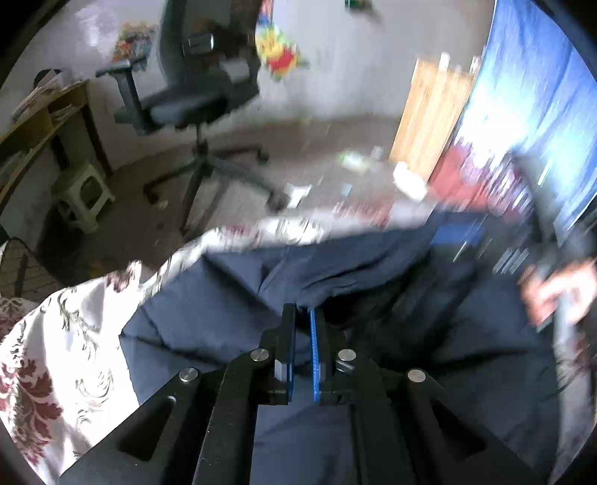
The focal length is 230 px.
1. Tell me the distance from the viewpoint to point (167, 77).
Looks like 38.9 cm.
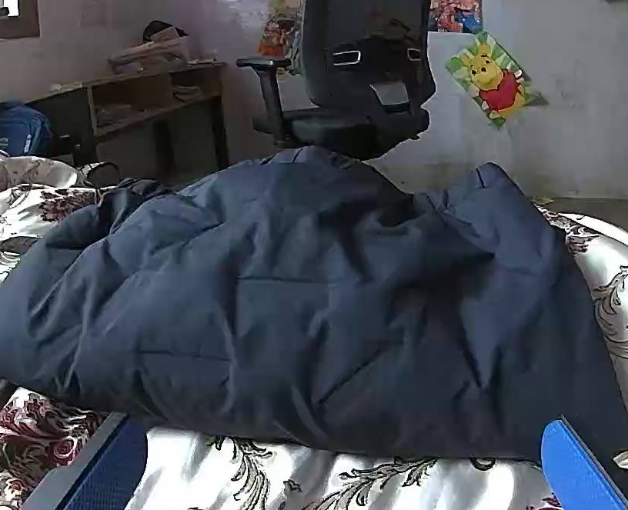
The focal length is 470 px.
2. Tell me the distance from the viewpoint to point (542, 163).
Looks like 198.0 cm.
